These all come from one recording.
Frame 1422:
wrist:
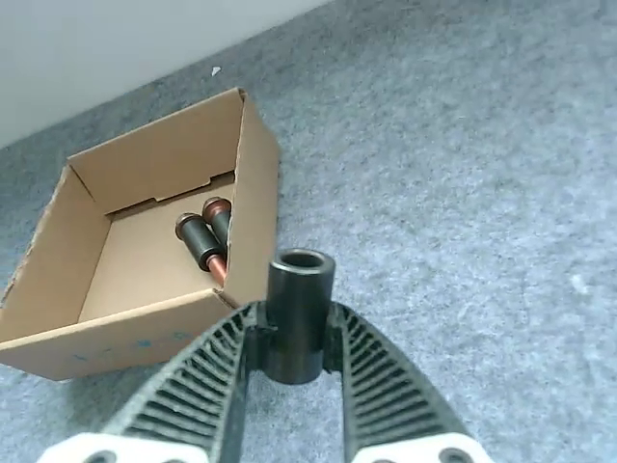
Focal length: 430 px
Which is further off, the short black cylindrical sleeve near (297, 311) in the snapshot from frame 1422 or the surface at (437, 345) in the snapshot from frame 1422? The surface at (437, 345) in the snapshot from frame 1422.
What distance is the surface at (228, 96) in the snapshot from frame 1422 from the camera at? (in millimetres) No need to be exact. About 279 millimetres.
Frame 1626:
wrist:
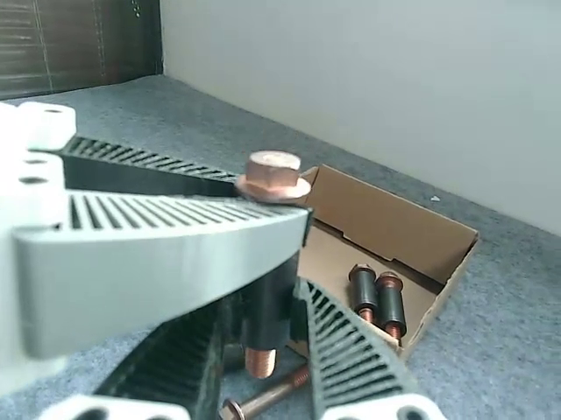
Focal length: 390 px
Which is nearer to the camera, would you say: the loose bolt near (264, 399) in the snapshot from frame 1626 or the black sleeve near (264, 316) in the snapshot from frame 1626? The black sleeve.
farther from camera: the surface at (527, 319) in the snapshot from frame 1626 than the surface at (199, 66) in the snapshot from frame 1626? No.
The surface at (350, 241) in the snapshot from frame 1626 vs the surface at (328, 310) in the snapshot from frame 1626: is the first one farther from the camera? Yes.
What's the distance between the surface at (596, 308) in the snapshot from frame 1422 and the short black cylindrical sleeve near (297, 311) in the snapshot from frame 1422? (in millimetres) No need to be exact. About 138 millimetres.
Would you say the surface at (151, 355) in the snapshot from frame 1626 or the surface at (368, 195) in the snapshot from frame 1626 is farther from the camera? The surface at (368, 195) in the snapshot from frame 1626.
